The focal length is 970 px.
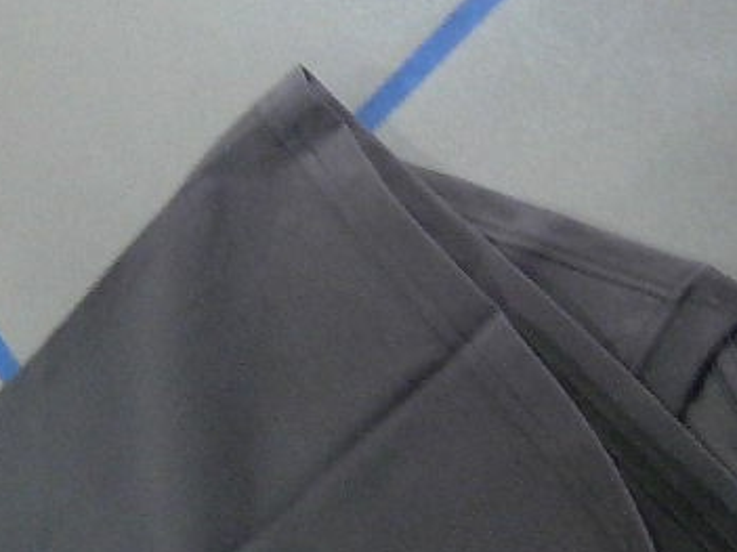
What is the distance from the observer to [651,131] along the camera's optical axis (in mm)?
299

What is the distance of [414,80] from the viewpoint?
13.04 inches

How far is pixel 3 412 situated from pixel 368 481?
145 millimetres

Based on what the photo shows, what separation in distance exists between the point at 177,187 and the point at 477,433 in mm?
142

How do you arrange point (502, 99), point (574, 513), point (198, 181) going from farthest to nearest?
point (198, 181)
point (502, 99)
point (574, 513)

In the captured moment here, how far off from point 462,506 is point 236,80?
6.72 inches

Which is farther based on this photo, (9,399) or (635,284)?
(9,399)

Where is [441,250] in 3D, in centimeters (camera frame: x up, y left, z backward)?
(0.8, -2.4, -31.5)

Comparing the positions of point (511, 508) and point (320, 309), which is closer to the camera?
point (511, 508)

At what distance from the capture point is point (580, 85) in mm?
310

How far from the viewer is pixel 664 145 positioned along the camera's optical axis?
29.7 centimetres

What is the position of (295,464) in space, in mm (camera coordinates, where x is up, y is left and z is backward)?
(-62, 24, -320)

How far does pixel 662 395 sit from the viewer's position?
0.281 meters

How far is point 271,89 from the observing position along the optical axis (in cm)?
35.0

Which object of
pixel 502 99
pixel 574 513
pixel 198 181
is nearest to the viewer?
pixel 574 513

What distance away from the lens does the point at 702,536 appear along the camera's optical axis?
269 millimetres

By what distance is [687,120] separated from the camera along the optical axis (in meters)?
0.296

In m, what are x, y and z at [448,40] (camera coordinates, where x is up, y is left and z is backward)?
(0.079, -0.027, -0.330)

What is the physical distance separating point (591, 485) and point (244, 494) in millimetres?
116

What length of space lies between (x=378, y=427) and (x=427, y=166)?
0.087m

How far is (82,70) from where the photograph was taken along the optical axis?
15.04 inches

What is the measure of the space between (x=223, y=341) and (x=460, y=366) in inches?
3.37

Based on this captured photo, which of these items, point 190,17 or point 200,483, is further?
point 190,17
